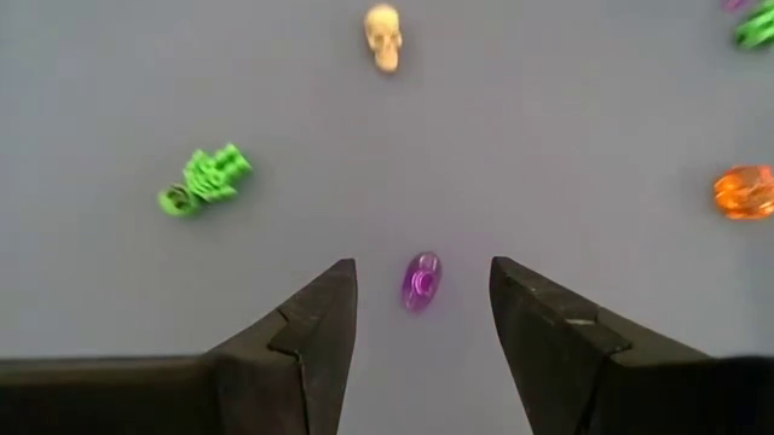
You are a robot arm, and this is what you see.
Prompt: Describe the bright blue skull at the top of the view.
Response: The skull at the top is not blue; it is a cream or pale yellow colour.

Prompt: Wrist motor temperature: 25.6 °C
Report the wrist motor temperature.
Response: 25.6 °C

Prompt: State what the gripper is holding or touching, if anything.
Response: The gripper isn't holding anything; its jaws are open.

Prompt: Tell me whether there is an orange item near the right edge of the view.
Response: Yes, there is a shiny orange item near the right edge.

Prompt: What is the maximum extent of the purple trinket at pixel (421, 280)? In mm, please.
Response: About 25 mm

